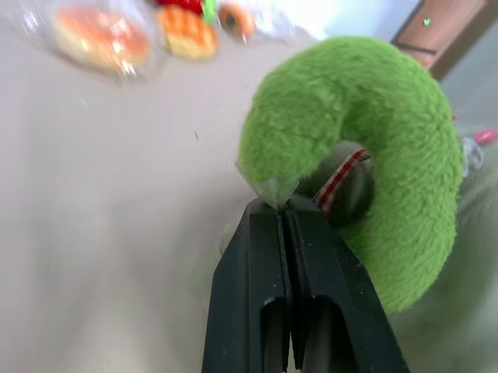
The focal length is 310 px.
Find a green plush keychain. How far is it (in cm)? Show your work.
Position in the image: (350, 88)
Endpoints: (275, 70), (454, 235)
Size in pixels = sqrt((454 - 275)^2 + (235 - 70)^2) = 243 px
True size: about 6.1 cm
Depth = focal length * true size / size in pixels = 310 * 6.1 / 243 = 7.8 cm
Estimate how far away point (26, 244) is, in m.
0.182
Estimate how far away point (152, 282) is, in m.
0.196
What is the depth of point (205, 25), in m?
0.431
